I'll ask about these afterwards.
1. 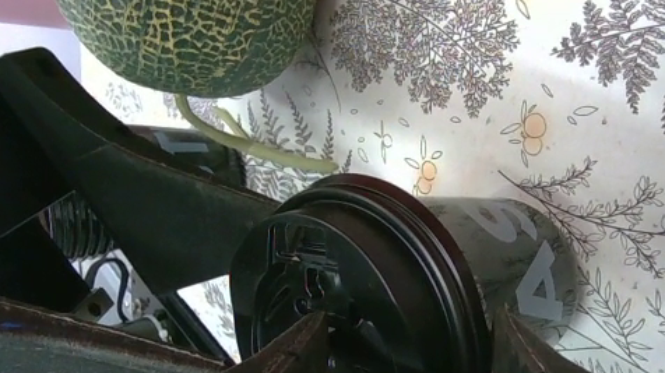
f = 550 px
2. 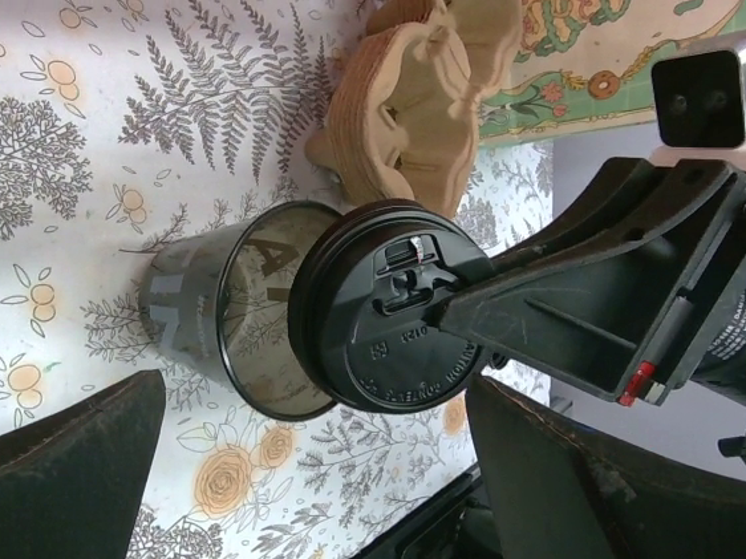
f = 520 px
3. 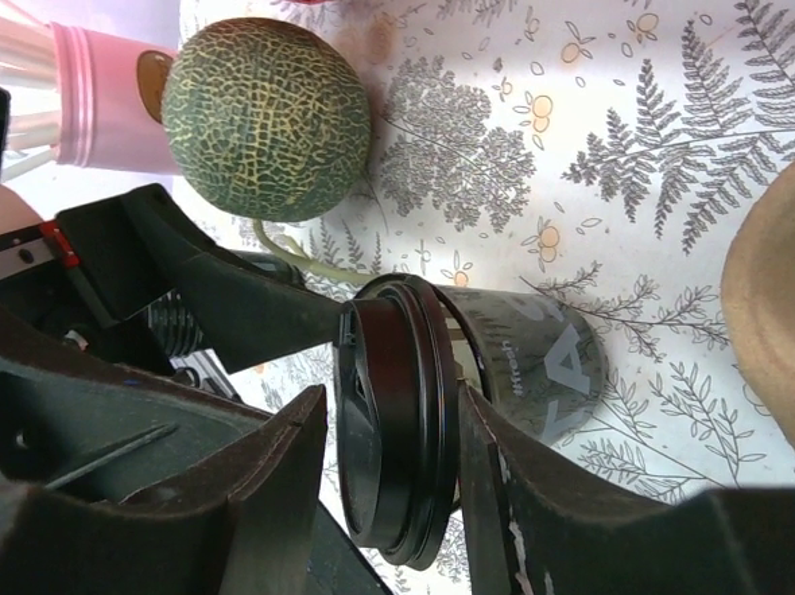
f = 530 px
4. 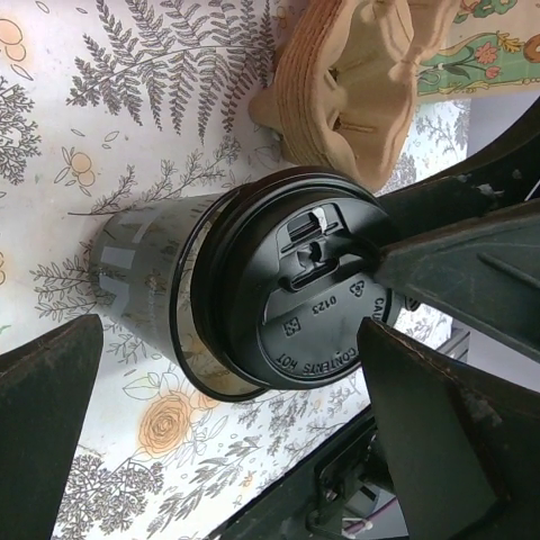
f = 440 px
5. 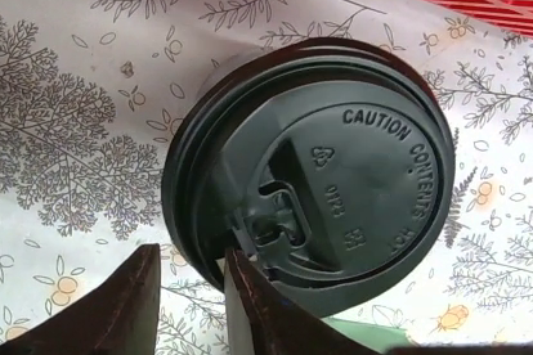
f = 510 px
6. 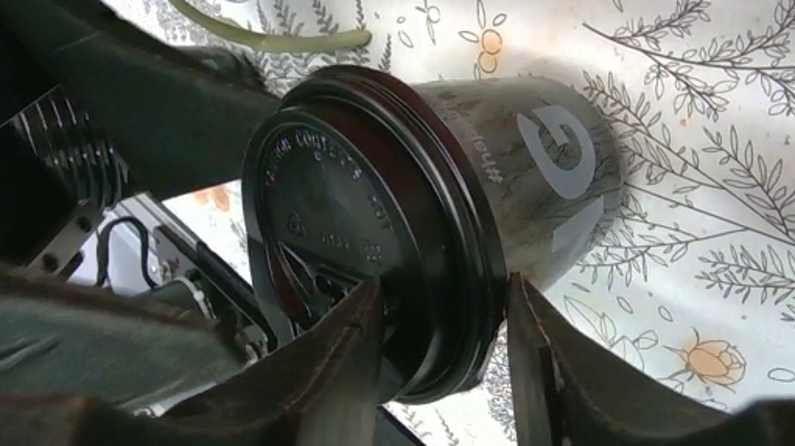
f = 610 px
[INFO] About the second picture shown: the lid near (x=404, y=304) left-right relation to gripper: right
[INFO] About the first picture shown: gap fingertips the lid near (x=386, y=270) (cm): 2
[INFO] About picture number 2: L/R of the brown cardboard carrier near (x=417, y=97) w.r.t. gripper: right
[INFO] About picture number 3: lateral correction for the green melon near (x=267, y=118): left
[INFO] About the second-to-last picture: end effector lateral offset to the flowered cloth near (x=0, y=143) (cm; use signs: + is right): -9
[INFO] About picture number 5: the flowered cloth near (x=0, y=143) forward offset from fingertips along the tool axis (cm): 8
